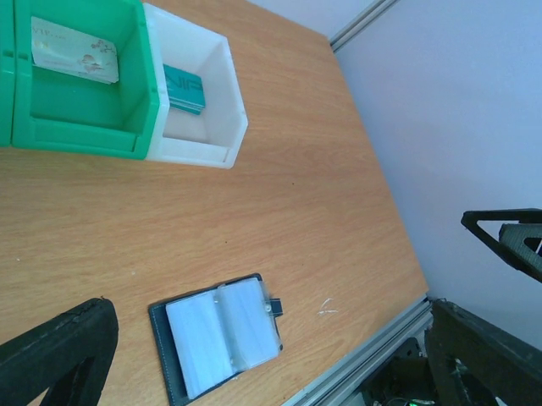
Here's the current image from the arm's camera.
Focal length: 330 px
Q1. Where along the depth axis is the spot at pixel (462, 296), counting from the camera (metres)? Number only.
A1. 0.758

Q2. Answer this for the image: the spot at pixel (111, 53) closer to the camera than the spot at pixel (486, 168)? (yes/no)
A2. Yes.

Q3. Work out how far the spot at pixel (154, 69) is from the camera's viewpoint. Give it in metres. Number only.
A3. 0.357

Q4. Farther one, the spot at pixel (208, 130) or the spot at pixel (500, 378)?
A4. spot at pixel (208, 130)

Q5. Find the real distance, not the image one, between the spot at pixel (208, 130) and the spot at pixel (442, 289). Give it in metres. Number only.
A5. 0.667

